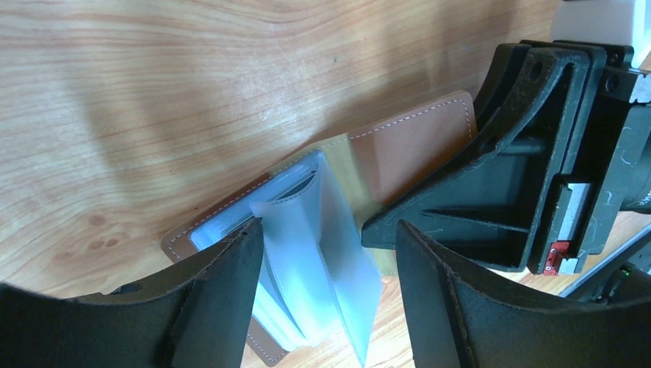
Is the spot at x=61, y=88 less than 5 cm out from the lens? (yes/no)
no

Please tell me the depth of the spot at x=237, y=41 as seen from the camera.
approximately 13.4 cm

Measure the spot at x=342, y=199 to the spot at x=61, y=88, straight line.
approximately 12.1 cm

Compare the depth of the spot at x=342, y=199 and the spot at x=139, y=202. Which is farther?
the spot at x=342, y=199

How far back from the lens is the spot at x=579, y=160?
approximately 14.0 cm

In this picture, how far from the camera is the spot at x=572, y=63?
approximately 12.0 cm

